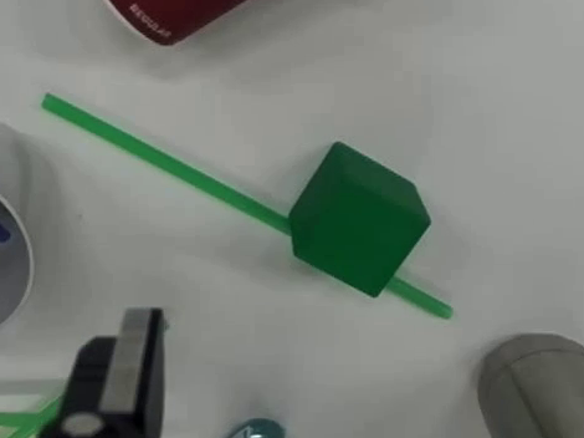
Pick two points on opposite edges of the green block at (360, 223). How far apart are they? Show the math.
Real span ≈ 6.3 cm
Edges: (303, 189), (409, 252)
Span in the image = √((409 - 303)² + (252 - 189)²) = 123 px
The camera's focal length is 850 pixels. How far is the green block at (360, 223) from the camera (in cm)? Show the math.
Depth = focal length × real span / span in the image = 850 × 6.3 / 123 = 43.5 cm
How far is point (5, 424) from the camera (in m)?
0.52
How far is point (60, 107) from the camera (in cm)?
43.2
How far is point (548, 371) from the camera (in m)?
0.45
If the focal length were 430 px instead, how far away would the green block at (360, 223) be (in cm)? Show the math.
Depth = focal length × real span / span in the image = 430 × 6.3 / 123 = 22.0 cm
